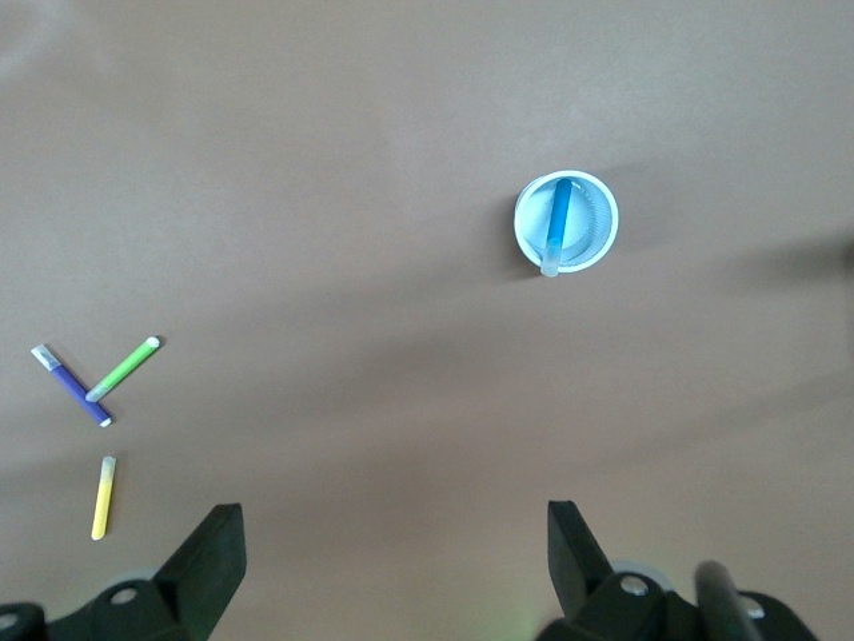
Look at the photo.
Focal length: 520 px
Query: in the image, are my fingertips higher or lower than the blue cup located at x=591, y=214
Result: lower
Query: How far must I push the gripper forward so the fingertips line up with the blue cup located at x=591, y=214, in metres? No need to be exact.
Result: 0.39
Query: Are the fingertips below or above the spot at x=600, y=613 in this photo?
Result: above
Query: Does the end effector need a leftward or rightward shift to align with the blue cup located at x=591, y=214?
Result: right
